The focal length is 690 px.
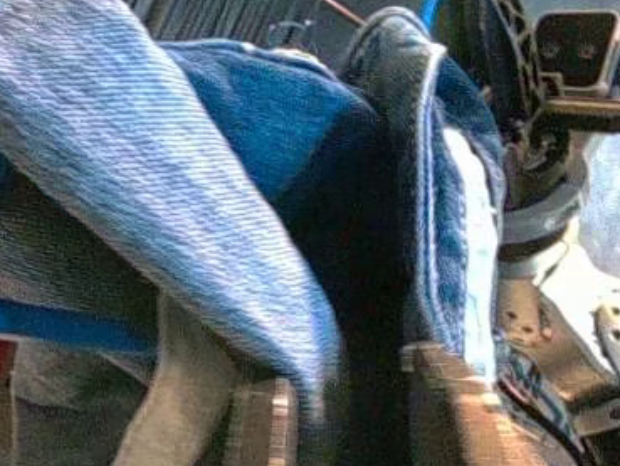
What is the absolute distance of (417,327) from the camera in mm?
125

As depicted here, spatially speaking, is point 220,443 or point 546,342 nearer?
point 220,443

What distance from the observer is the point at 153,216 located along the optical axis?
3.53 inches

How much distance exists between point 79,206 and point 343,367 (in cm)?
4.6

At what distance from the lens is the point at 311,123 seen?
0.137 m

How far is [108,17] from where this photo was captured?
104mm

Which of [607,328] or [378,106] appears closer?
[378,106]

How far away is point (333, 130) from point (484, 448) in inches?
3.03

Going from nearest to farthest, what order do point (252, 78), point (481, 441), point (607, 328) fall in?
1. point (481, 441)
2. point (252, 78)
3. point (607, 328)

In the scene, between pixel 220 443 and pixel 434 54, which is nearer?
pixel 220 443

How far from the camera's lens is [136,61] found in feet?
0.344

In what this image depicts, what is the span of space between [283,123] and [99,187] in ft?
0.179

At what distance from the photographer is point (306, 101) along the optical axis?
0.441 ft

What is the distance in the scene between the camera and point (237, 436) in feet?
0.273

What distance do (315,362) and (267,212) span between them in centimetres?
2.3

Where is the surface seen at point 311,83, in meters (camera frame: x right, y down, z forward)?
(0.000, -0.030, 0.135)

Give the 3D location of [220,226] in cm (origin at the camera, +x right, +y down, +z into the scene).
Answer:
(-1.2, -0.1, 9.5)

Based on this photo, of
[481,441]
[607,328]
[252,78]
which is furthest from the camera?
[607,328]

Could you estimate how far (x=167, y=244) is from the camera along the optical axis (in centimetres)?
9.0

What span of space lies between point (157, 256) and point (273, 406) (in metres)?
0.024

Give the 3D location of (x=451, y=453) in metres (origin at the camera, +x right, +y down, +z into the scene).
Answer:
(0.016, 0.026, 0.081)

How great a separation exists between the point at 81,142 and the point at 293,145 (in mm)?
50

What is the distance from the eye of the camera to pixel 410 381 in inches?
3.92
